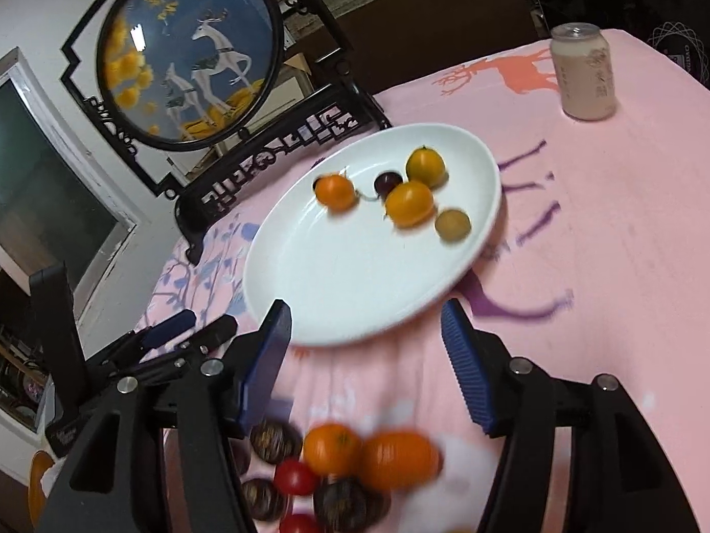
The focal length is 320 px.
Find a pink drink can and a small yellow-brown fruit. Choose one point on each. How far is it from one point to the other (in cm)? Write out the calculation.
Pink drink can: at (582, 72), depth ≈ 21.4 cm
Small yellow-brown fruit: at (452, 225), depth ≈ 22.1 cm
Difference across the image ≈ 19.7 cm
Depth difference = 22.1 - 21.4 = 0.7 cm
Total distance = √(difference across the image² + depth difference²) = √(19.7² + 0.7²) = 19.7 cm
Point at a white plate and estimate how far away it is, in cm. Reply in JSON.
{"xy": [352, 281], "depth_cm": 26.2}
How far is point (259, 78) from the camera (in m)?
0.395
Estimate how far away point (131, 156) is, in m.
0.410
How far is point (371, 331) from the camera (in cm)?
18.1
